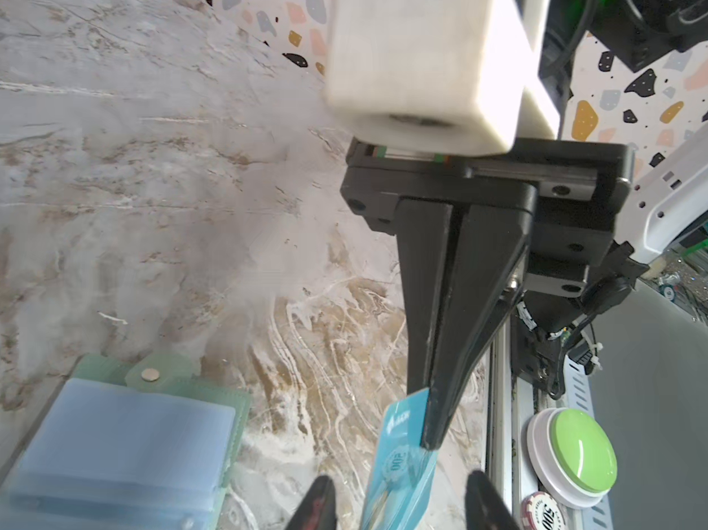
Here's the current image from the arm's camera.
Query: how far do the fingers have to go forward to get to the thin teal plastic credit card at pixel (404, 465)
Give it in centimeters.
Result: 2.5 cm
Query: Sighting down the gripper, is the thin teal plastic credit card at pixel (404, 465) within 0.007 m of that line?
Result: No
